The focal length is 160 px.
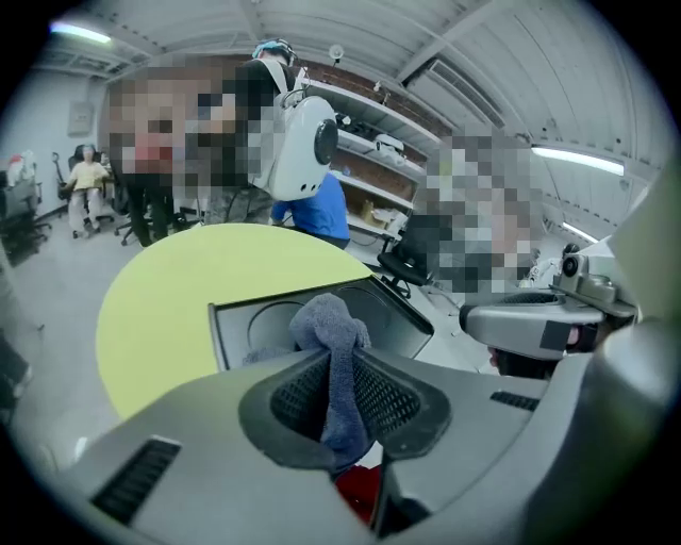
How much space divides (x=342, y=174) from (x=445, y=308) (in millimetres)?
2319

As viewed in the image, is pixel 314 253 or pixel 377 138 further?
pixel 377 138

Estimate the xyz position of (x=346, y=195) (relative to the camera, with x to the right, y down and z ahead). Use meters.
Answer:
(0.050, -1.137, 2.307)

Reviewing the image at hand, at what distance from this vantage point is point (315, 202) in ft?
3.354

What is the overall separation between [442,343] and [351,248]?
1.672 m

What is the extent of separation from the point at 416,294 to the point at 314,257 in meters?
2.126

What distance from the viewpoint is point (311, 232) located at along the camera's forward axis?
108.6 centimetres

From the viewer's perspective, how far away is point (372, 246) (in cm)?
271.7

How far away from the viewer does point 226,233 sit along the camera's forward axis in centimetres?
41.7

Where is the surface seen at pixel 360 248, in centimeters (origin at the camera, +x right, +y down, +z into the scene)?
(26.2, -34.0, 244.7)

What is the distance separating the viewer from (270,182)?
514 millimetres

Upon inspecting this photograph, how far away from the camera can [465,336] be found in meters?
1.732

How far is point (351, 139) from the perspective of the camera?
1.447m

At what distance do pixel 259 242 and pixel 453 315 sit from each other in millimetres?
2610

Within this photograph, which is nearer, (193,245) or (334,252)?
(193,245)

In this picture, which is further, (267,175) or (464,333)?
(464,333)

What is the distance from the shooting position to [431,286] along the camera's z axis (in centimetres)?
263.1
